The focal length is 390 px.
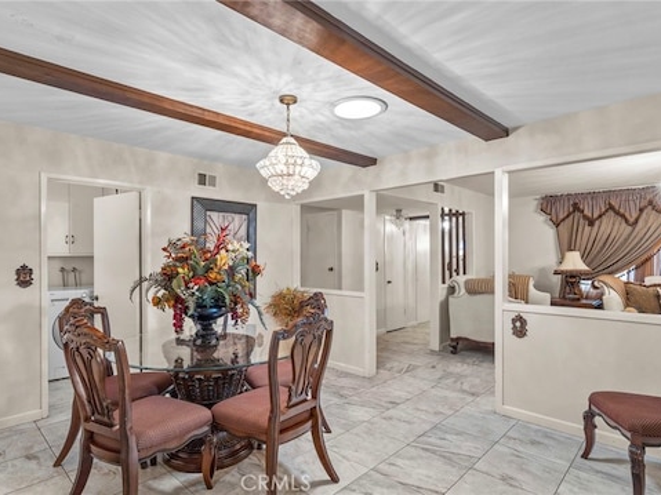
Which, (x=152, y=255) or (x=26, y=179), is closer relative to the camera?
(x=26, y=179)

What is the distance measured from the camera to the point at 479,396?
3528 millimetres

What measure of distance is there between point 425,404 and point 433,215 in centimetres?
302

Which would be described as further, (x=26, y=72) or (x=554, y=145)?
(x=554, y=145)

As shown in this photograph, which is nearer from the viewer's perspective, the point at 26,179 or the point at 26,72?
the point at 26,72

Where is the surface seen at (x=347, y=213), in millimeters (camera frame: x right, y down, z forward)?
(305, -579, 6559)

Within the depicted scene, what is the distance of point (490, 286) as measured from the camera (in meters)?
4.90

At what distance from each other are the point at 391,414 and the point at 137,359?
196 cm

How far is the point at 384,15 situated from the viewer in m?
1.68

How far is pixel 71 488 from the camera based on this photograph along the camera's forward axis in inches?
91.6

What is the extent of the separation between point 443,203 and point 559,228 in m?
2.28

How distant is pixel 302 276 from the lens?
6.85 m

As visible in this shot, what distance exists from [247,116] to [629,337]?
3122mm

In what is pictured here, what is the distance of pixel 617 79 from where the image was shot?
2172mm

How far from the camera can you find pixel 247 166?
4659 mm

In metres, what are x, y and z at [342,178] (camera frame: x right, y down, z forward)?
(0.17, -0.81, 4.61)

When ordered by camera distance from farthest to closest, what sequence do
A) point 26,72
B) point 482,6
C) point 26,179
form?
point 26,179, point 26,72, point 482,6

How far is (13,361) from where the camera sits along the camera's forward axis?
10.9ft

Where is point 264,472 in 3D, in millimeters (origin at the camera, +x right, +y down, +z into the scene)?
(-393, 1379, 2445)

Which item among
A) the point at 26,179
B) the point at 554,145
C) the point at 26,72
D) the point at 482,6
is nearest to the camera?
the point at 482,6

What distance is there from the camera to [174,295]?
2.58 m

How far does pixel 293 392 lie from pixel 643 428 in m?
1.79

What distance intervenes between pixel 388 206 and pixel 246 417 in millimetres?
4474
